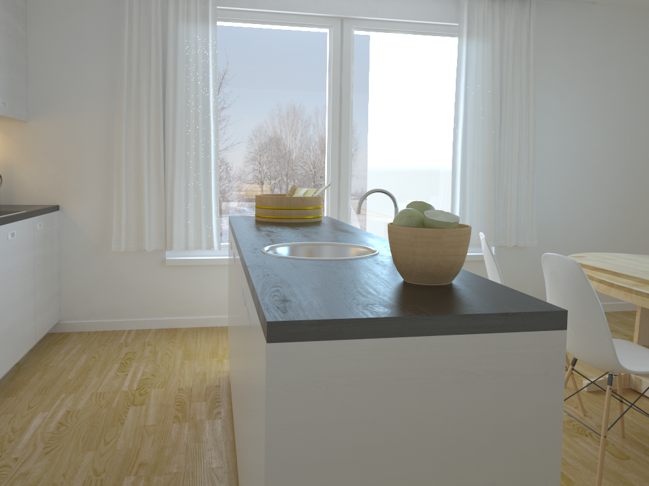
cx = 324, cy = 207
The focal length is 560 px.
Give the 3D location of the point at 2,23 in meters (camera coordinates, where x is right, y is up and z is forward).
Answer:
(-2.04, 1.17, 3.55)

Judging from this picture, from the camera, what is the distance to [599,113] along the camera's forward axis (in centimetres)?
494

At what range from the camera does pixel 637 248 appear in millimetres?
5103

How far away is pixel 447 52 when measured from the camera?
473 centimetres

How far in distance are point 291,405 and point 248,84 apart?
3696 millimetres

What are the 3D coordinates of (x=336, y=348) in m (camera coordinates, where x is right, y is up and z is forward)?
(0.02, -0.26, 1.03)

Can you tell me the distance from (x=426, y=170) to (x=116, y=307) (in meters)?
2.71

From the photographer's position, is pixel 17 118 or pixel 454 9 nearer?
pixel 17 118

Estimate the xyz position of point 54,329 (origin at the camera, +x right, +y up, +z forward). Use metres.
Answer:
(-2.01, -0.90, 4.16)

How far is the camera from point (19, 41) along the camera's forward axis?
3855 mm

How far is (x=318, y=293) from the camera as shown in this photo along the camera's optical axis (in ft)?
4.06

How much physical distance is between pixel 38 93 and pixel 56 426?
2.45 m

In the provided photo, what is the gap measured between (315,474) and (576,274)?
153 centimetres

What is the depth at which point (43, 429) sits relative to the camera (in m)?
2.62

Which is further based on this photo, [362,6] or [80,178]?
[362,6]

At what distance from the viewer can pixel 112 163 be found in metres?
4.18

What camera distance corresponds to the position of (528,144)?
477cm

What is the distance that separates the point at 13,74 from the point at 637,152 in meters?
5.08

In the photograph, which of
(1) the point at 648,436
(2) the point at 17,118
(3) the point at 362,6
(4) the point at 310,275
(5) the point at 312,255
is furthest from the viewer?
(3) the point at 362,6

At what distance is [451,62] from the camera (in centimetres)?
474

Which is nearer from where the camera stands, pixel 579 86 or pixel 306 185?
pixel 306 185

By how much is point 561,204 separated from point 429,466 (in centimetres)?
431

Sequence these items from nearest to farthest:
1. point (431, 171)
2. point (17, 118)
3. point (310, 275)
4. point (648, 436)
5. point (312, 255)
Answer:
point (310, 275) < point (312, 255) < point (648, 436) < point (17, 118) < point (431, 171)
